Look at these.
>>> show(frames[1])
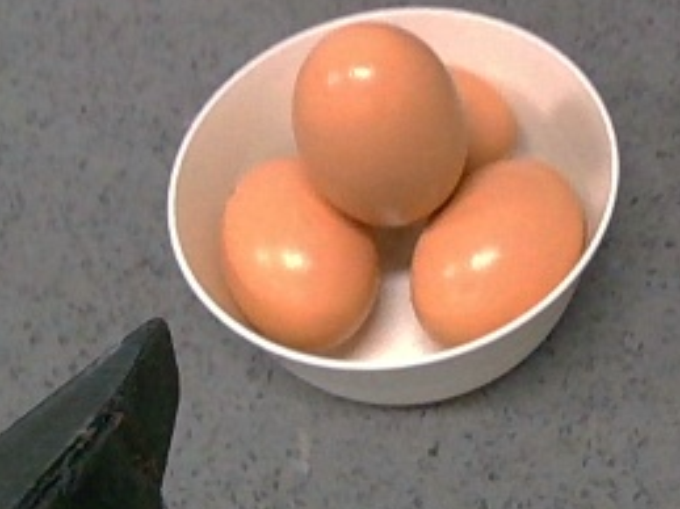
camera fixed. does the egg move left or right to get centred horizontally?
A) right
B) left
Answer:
B
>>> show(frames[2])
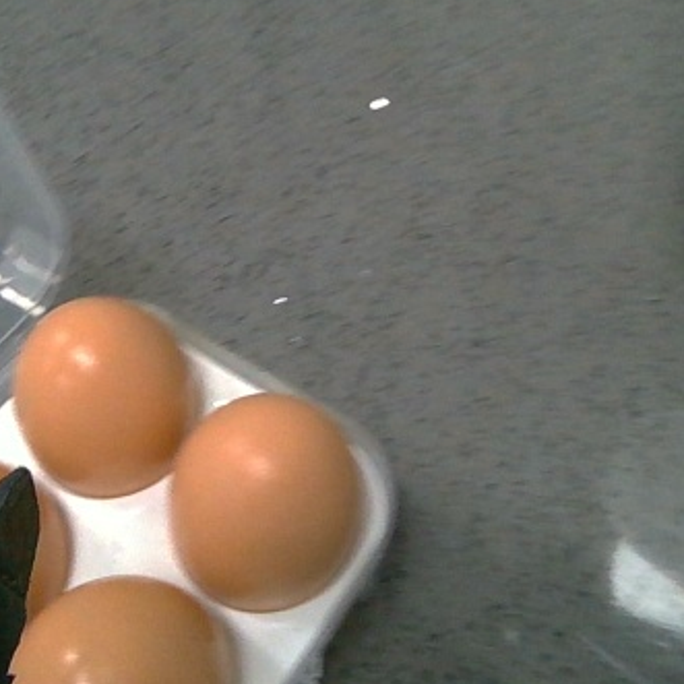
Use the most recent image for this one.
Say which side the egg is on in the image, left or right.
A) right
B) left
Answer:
B
